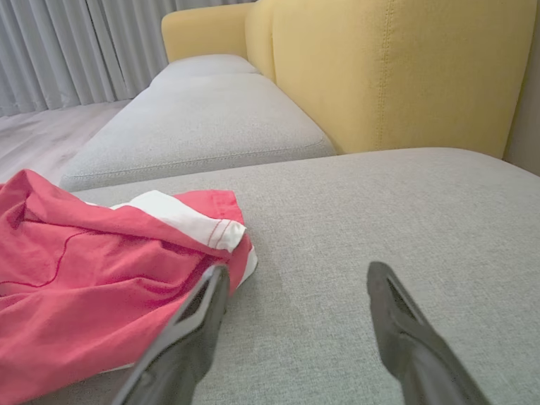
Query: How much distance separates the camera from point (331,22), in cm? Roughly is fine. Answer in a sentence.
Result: From the viewpoint of this photo, point (331,22) is 79 centimetres away.
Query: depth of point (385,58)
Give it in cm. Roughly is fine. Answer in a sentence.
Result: Point (385,58) appears at a camera distance of 61 centimetres.
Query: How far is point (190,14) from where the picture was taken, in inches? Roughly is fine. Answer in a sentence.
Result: The depth of point (190,14) is 112 inches.
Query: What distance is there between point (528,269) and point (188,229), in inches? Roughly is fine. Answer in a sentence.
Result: The distance from point (528,269) to point (188,229) is 10 inches.
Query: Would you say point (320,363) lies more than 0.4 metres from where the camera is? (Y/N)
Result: N
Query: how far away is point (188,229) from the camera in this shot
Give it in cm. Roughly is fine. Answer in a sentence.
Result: Point (188,229) is at a depth of 22 centimetres.
